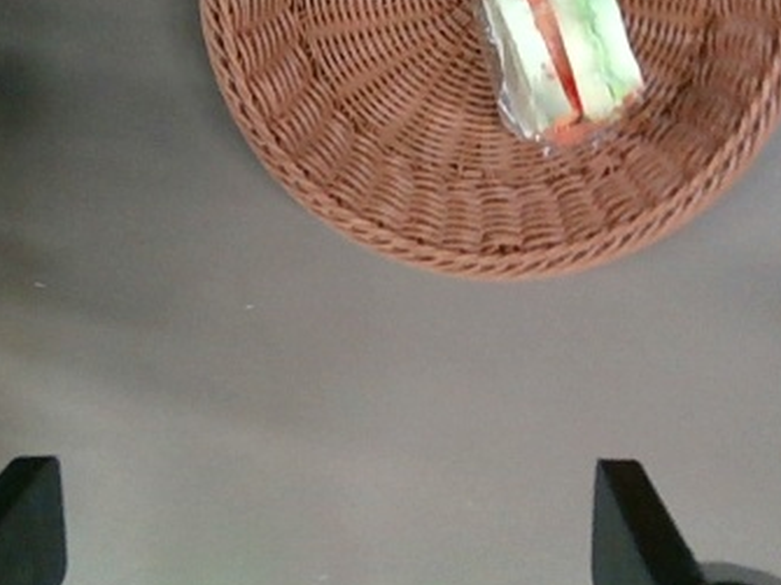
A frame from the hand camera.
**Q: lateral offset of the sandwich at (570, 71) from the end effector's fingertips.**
right: 0.084 m

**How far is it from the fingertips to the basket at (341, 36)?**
about 0.350 m

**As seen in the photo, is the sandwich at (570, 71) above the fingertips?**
yes

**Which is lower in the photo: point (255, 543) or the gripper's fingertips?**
point (255, 543)

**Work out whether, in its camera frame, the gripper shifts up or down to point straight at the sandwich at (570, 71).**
up

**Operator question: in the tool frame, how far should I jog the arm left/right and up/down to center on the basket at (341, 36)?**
left: 0.019 m and up: 0.076 m

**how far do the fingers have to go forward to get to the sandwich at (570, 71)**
about 0.229 m

